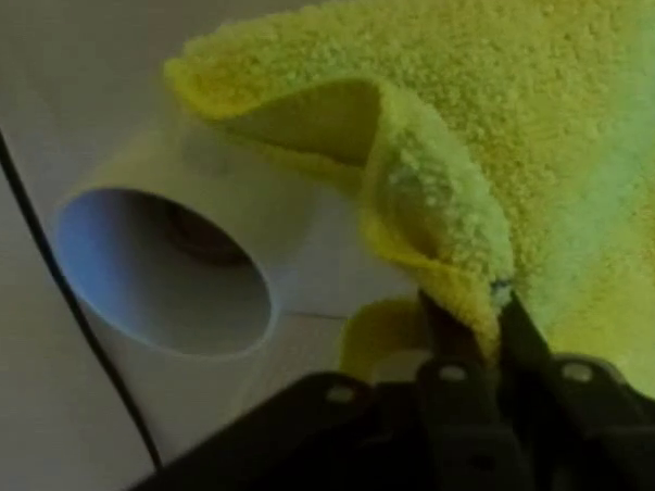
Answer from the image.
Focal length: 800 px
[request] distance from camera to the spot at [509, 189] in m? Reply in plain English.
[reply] The estimated depth of the spot at [509, 189] from the camera is 0.158 meters.
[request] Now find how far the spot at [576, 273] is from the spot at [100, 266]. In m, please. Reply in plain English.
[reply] The vector from the spot at [100, 266] to the spot at [576, 273] has a length of 0.186 meters.
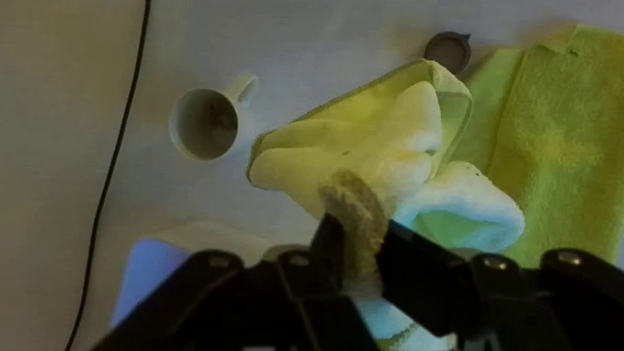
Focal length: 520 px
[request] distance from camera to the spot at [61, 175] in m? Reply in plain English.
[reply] The estimated depth of the spot at [61, 175] from the camera is 0.711 meters.
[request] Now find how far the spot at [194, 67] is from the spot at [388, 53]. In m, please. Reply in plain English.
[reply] The vector from the spot at [388, 53] to the spot at [194, 67] has a length of 0.243 meters.
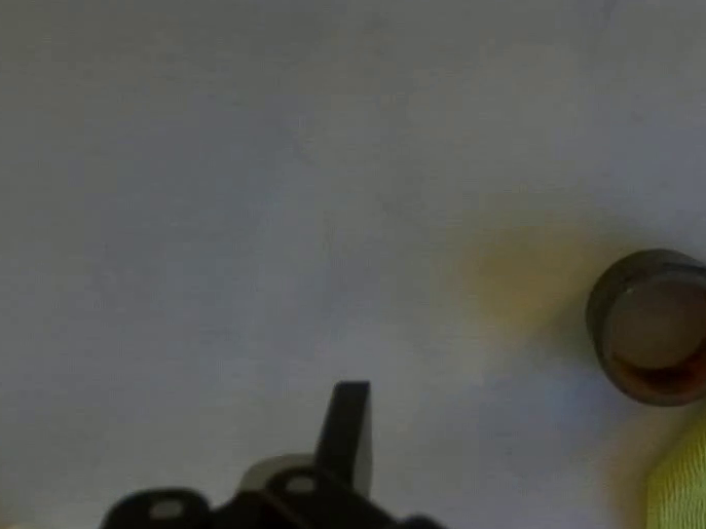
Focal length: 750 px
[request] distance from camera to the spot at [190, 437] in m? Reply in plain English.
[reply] The estimated depth of the spot at [190, 437] from the camera is 0.299 meters.
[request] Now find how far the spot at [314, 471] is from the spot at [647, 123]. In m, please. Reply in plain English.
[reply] The vector from the spot at [647, 123] to the spot at [314, 471] has a length of 0.180 meters.
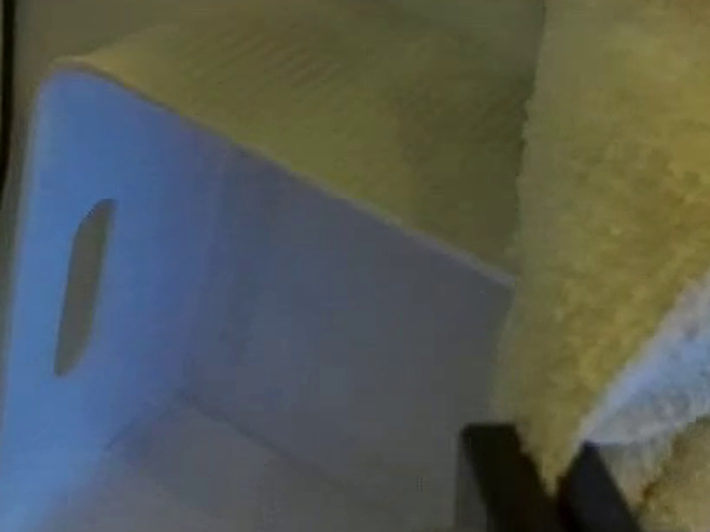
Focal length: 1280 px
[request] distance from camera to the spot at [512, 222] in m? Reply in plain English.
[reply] The estimated depth of the spot at [512, 222] from the camera is 0.429 meters.
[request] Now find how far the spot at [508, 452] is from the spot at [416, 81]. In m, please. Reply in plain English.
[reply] The vector from the spot at [416, 81] to the spot at [508, 452] has a length of 0.353 meters.
